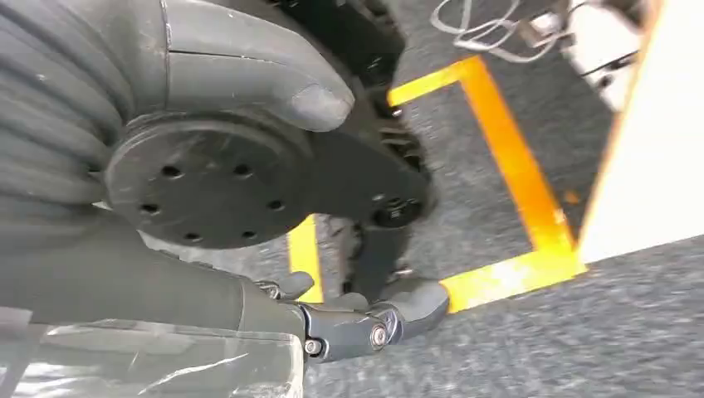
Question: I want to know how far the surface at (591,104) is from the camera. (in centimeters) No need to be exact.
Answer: Roughly 70 centimeters.

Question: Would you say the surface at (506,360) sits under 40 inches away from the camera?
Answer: Yes

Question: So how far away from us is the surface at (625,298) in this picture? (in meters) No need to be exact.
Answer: It's roughly 0.53 meters from the lens.

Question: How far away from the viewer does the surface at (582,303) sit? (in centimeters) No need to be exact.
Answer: I'd estimate 55 centimeters.

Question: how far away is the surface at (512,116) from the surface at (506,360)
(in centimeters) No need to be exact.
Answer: It comes to 48 centimeters.

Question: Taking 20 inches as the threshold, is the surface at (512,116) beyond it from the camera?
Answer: Yes

